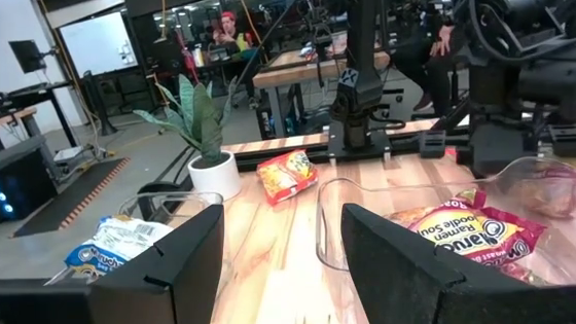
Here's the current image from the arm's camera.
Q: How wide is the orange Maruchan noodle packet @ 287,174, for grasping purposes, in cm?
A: 10.9
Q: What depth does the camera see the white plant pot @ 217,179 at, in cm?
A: 66.7
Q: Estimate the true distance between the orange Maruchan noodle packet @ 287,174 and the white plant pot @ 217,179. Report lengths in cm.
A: 14.0
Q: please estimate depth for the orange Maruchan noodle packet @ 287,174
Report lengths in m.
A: 0.659
